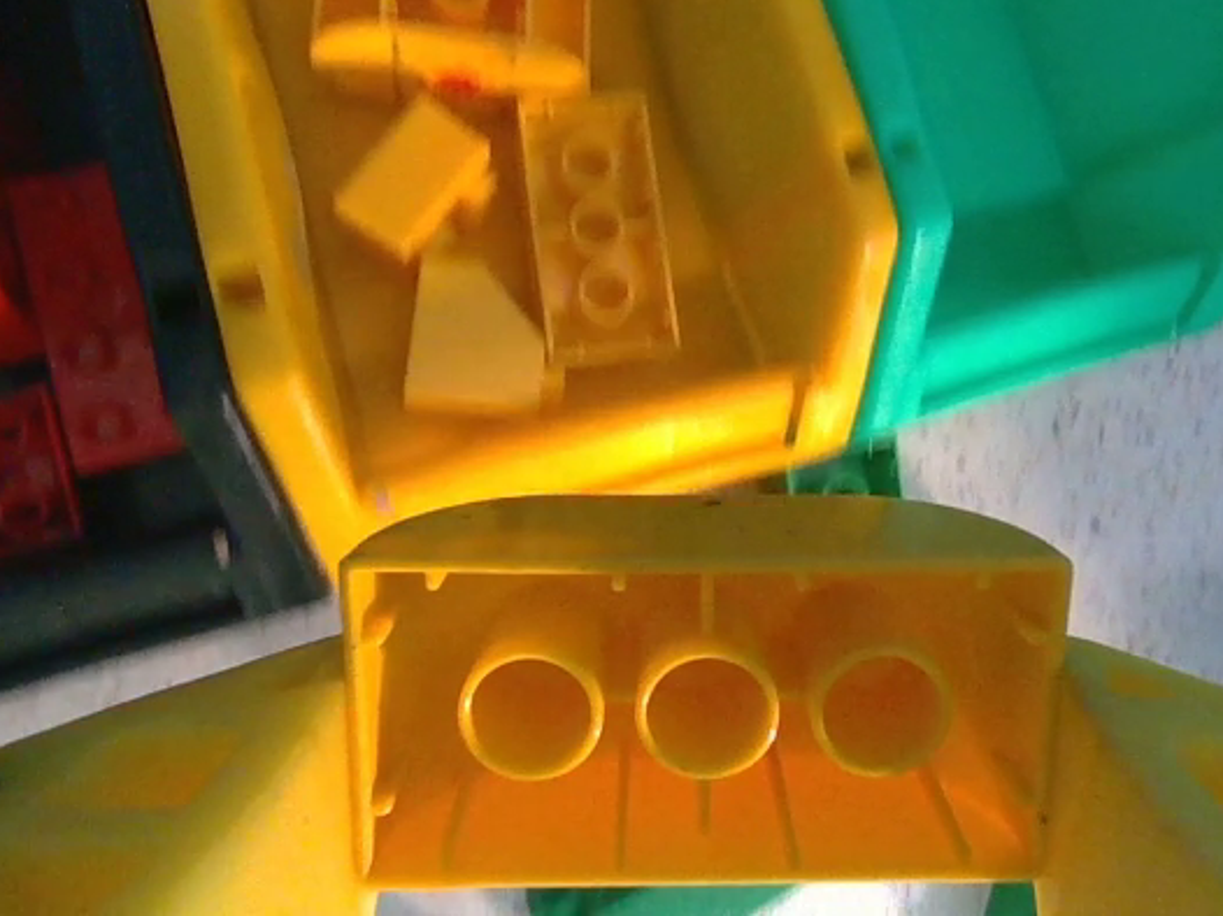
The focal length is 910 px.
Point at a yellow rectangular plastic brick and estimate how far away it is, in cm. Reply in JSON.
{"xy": [426, 170], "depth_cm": 19.9}
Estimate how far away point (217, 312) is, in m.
0.14
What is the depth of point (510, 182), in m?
0.22
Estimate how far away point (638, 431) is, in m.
0.19
